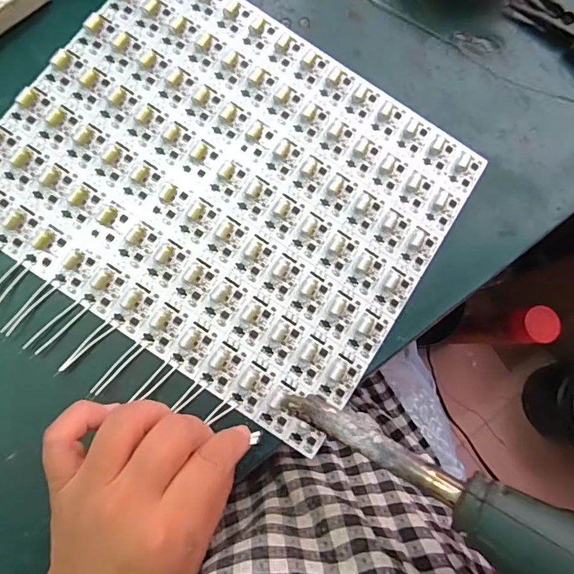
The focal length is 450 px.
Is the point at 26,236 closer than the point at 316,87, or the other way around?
the point at 26,236

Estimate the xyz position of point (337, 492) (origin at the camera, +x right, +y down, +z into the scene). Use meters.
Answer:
(0.030, 0.123, 0.280)

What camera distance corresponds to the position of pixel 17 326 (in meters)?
0.27

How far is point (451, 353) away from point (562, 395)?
0.766 feet

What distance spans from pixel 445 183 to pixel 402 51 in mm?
109

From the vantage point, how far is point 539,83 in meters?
0.34

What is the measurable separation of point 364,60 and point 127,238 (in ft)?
0.71

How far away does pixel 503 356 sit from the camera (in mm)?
1024

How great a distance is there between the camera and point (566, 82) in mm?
345

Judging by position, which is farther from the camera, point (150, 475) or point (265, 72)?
point (265, 72)

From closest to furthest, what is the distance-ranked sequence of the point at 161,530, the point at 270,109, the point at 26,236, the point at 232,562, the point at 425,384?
the point at 161,530, the point at 232,562, the point at 26,236, the point at 270,109, the point at 425,384

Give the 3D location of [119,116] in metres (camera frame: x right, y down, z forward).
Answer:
(-0.113, -0.117, 0.295)

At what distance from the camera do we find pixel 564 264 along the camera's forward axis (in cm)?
91.3

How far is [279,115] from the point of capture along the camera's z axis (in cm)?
31.1

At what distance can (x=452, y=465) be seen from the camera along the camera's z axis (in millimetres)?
419

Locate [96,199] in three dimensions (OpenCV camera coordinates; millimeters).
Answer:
(-125, -58, 288)

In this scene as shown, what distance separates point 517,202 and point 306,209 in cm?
15.9

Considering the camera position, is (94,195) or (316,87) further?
(316,87)

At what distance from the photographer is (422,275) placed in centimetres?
31.0

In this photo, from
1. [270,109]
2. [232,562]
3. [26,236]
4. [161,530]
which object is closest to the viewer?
[161,530]

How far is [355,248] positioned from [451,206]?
0.258 ft

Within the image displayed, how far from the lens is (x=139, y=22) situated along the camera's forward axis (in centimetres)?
30.5

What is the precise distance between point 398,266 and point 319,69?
0.15m
